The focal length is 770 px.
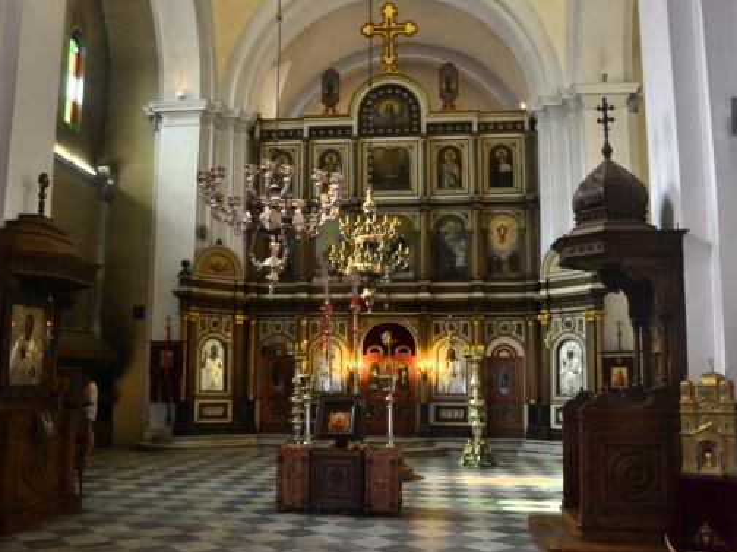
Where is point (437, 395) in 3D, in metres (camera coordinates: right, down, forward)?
(1.54, 2.65, 17.04)

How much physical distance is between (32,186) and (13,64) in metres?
1.29

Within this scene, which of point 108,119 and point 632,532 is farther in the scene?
point 108,119

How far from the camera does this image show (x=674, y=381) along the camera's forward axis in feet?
22.6

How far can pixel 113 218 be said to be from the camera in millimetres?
16514

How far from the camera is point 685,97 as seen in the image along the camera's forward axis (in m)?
7.17

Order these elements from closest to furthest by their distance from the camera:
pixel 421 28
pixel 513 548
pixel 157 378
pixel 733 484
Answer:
pixel 733 484, pixel 513 548, pixel 157 378, pixel 421 28

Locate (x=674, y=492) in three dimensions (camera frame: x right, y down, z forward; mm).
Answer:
(2327, 1652, 5902)

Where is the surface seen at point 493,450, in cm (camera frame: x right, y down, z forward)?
(260, 364, 1601)

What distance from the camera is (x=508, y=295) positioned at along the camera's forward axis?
55.6 ft

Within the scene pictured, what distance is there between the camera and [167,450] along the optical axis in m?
14.7

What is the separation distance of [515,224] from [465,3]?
5.38 metres

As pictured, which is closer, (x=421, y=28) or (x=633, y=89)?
(x=633, y=89)

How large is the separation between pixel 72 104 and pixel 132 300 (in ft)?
13.8

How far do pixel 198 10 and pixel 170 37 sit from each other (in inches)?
32.3

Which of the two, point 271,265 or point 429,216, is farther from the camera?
point 429,216

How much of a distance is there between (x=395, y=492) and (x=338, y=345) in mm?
9366

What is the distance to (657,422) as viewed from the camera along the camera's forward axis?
6593 millimetres

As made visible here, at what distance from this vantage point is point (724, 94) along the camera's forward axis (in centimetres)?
696

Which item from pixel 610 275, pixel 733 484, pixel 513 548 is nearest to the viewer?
pixel 733 484

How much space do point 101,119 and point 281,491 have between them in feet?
37.5

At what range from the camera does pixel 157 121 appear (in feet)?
54.4

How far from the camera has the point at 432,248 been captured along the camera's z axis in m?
17.6
